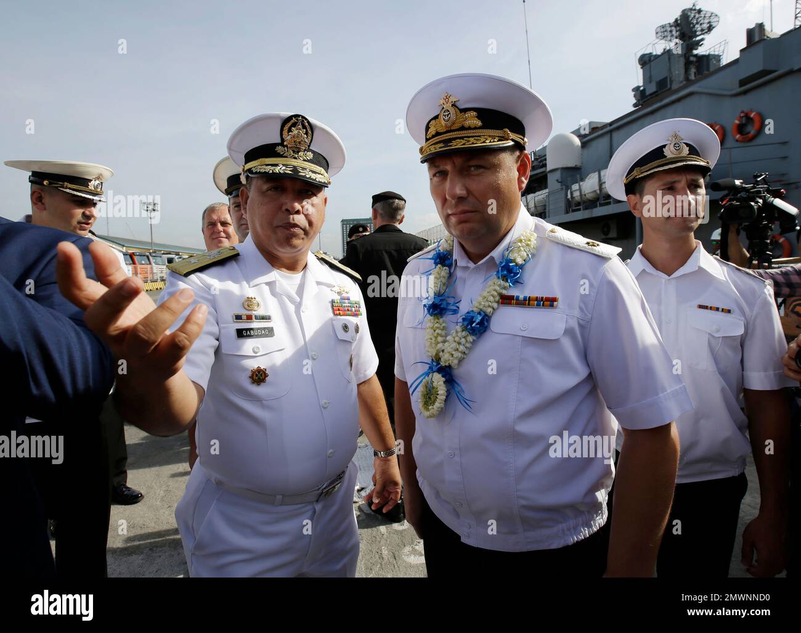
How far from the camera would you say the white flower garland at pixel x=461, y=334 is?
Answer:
106.1 cm.
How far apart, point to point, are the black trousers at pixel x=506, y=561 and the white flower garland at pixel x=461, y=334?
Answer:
45.1 cm.
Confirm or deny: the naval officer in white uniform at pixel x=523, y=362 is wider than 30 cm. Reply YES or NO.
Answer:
YES.
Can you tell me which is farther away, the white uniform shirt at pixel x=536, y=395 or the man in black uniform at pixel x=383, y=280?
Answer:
The man in black uniform.
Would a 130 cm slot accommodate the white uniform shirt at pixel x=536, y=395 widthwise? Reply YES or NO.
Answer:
YES.
